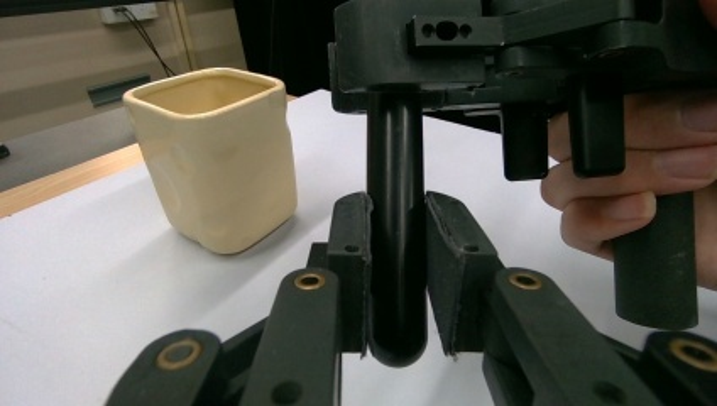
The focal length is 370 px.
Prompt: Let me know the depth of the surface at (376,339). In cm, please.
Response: 8.8

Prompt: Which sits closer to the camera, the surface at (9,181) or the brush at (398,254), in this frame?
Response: brush at (398,254)

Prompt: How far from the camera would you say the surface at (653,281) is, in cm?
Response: 12.5

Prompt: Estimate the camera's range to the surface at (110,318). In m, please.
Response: 0.222

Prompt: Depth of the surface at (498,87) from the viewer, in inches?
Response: 5.6

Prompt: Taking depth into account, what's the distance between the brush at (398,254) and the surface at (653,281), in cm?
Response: 9.9

